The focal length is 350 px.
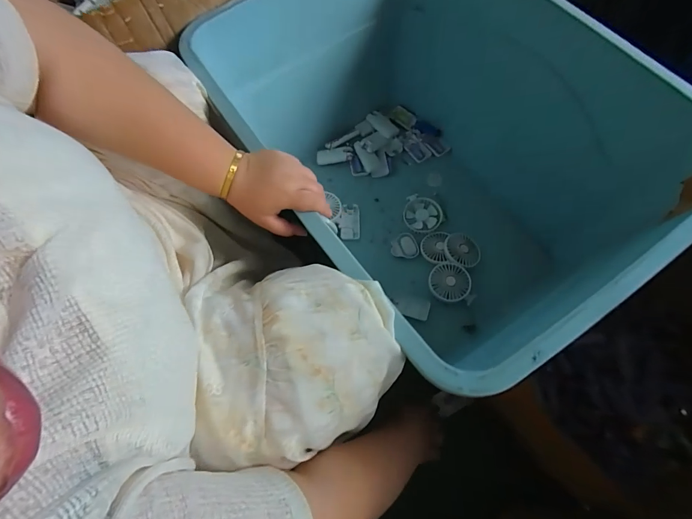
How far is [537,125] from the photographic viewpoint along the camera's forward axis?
71.5 centimetres

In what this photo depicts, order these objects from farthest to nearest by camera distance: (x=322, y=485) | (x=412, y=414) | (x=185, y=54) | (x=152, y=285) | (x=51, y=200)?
(x=412, y=414)
(x=185, y=54)
(x=322, y=485)
(x=152, y=285)
(x=51, y=200)

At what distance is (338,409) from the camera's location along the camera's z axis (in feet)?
1.115

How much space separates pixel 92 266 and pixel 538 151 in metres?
0.795

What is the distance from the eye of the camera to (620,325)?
0.575m

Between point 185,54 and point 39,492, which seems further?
point 185,54

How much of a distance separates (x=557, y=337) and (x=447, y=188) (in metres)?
0.564

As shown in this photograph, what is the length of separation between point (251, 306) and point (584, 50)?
63.7cm

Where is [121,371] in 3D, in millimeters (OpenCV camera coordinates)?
(-137, 68, 217)

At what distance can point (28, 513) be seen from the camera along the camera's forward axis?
15.7cm

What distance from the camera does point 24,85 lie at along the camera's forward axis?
0.921 ft

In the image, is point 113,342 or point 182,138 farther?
point 182,138

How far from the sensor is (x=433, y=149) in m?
0.903

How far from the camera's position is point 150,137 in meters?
0.382

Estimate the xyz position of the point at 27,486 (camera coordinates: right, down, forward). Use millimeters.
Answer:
(-146, 104, 162)

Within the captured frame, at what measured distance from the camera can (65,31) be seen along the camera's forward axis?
12.19 inches

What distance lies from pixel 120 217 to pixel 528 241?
763 mm

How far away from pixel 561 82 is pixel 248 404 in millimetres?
719

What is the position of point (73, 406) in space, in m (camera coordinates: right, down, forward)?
(-0.144, 0.078, 0.187)

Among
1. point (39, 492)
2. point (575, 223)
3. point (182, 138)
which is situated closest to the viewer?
point (39, 492)

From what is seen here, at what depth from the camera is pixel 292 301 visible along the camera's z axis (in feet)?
1.153

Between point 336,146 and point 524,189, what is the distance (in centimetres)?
45.6

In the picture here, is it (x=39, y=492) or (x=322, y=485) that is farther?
(x=322, y=485)
